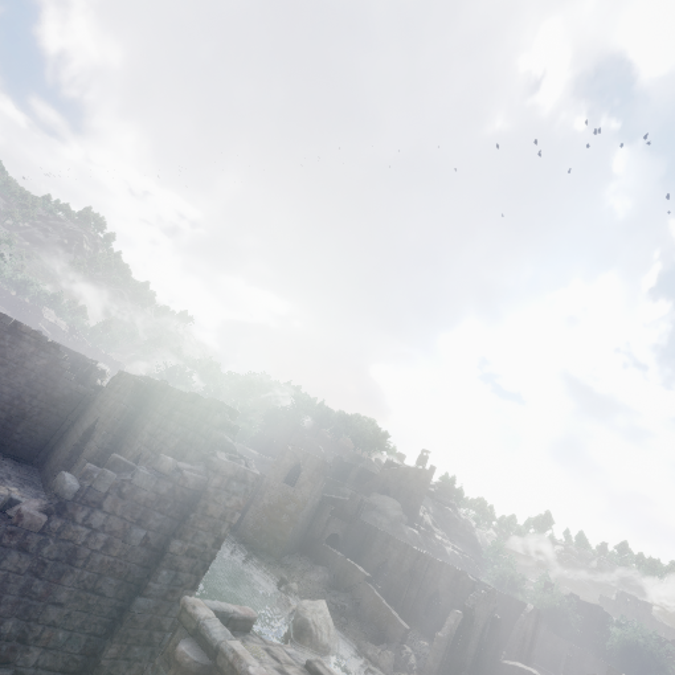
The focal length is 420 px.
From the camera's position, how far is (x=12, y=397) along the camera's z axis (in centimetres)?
2541

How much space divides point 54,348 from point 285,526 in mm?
30121

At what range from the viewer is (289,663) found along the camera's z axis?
7729mm

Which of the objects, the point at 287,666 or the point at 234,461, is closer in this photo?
the point at 287,666

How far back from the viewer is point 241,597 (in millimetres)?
35931

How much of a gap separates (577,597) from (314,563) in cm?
5550

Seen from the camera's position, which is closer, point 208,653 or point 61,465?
point 208,653

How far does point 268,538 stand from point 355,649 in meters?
16.0

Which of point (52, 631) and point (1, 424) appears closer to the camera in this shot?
point (52, 631)

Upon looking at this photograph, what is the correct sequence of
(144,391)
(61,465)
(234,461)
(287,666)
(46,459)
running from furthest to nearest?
(46,459)
(61,465)
(144,391)
(234,461)
(287,666)

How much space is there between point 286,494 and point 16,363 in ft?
99.7

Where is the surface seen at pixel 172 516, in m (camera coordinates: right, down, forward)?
(-4.22, 4.71, 11.20)

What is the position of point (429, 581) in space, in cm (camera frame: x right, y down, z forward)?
(1037, 2739, 4531)

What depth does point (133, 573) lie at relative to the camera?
10.7m

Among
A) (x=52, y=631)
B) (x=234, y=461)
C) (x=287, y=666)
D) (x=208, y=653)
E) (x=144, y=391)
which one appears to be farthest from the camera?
(x=144, y=391)

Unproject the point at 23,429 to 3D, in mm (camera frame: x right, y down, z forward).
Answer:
(-17856, 5427, 25692)

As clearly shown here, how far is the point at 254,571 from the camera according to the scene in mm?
40979

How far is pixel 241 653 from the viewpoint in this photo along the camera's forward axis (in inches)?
254

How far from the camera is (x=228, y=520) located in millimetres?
11737

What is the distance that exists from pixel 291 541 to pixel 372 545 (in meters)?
11.7

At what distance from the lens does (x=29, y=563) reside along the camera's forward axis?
9545 mm

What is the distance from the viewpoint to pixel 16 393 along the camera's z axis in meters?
25.5

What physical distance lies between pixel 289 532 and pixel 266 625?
12.8 meters
